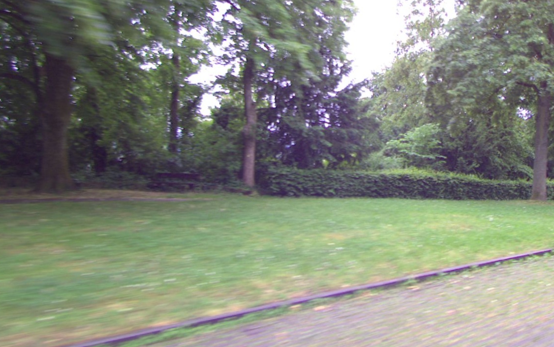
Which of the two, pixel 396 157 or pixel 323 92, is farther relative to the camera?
pixel 396 157

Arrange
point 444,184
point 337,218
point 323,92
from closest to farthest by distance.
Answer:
point 337,218 < point 323,92 < point 444,184

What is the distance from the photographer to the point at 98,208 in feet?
32.9

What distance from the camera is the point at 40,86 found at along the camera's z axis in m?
16.2

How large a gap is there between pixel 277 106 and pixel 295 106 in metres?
0.80

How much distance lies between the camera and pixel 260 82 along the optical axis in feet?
66.2

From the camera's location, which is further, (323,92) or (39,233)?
(323,92)

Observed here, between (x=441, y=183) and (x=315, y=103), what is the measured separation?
25.4ft

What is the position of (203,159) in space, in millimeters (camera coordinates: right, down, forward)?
(-3219, -612, 22681)

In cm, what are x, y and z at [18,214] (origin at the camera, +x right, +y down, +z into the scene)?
(-410, 62, 851)

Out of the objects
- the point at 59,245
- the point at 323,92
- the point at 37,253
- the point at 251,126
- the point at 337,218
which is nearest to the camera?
the point at 37,253

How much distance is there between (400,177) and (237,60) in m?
8.94

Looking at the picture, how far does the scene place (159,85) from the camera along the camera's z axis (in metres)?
24.2

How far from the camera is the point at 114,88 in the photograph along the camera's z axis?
1817cm

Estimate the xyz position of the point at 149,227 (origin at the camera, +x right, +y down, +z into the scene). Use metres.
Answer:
(-1.83, 0.76, 7.47)

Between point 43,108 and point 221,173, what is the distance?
7733 millimetres

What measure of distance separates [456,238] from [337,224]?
2098 millimetres

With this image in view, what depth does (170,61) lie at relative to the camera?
24.2 meters

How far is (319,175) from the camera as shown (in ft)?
62.8

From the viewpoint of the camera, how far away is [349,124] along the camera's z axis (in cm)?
2168

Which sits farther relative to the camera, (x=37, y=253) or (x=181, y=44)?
(x=181, y=44)

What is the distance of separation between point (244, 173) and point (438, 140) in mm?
10592

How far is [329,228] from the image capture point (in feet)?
26.6
